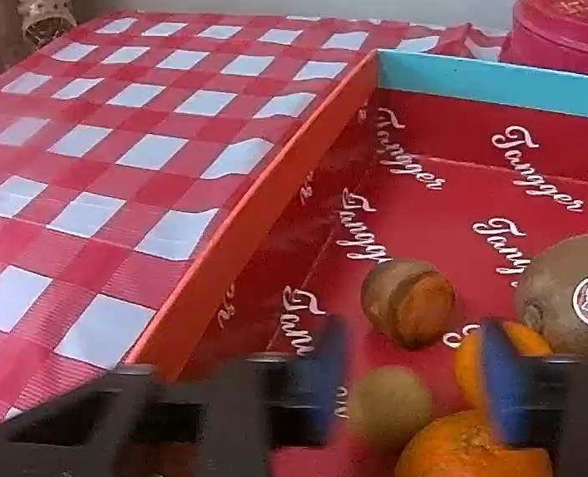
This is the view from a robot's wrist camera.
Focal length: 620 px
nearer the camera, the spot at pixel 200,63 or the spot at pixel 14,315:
The spot at pixel 14,315.
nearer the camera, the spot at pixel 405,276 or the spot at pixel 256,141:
The spot at pixel 405,276.
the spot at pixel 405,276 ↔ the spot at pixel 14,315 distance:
16.4 cm.
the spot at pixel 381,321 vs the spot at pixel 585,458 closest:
The spot at pixel 585,458.
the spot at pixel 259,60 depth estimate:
44.5 cm.
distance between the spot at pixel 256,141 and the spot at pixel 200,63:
14.1 cm.
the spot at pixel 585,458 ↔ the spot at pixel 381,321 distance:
13.9 cm.
